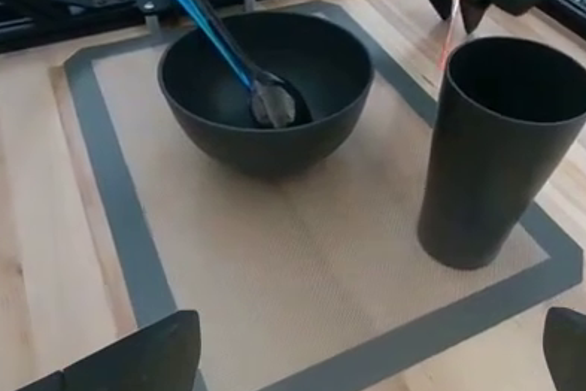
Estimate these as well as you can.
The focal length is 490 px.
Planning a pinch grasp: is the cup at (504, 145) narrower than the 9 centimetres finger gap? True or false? True.
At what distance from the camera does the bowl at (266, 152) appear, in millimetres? 310 millimetres.
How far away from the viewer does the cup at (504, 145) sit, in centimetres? 23.6 centimetres.
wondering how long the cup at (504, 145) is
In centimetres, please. 13.9 centimetres.
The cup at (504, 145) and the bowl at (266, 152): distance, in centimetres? 14.7 centimetres.
